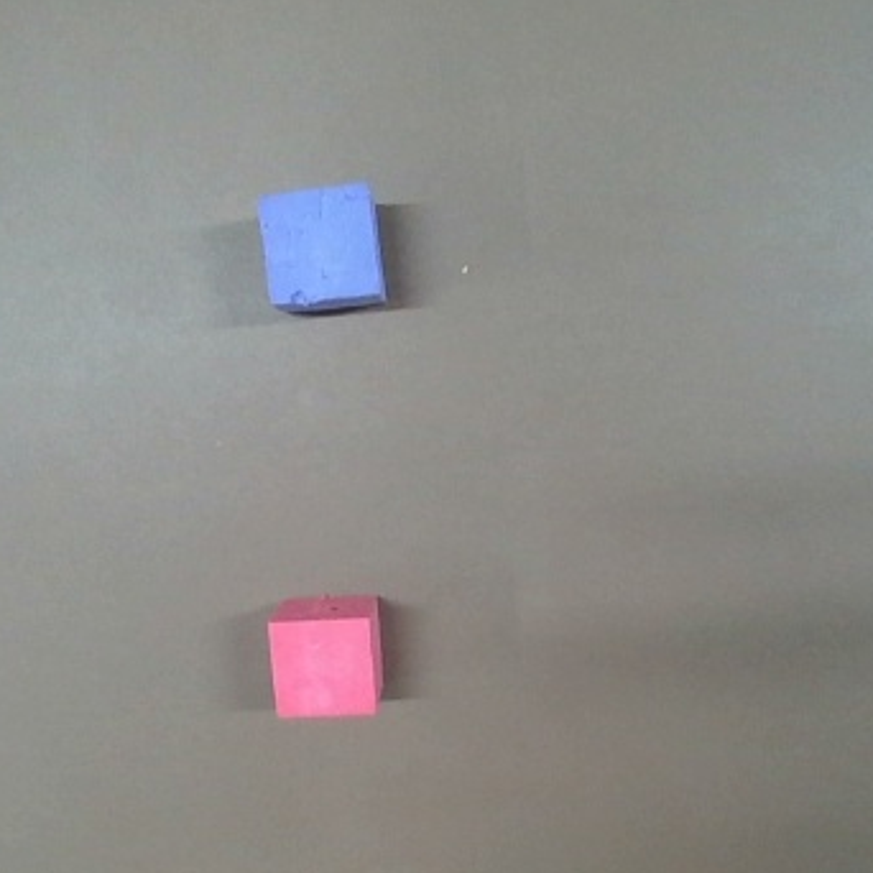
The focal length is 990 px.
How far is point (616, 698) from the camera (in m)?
0.633
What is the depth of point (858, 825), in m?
0.643
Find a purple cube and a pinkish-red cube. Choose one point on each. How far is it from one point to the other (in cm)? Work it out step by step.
Purple cube: at (320, 246), depth: about 53.1 cm
Pinkish-red cube: at (328, 659), depth: about 57.4 cm
Difference in the image plane: about 22.6 cm
Depth difference = 57.4 - 53.1 = 4.3 cm
Distance = sqrt(difference in the image plane^2 + depth difference^2) = sqrt(22.6^2 + 4.3^2) = 23.0 cm
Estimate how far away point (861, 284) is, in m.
0.582
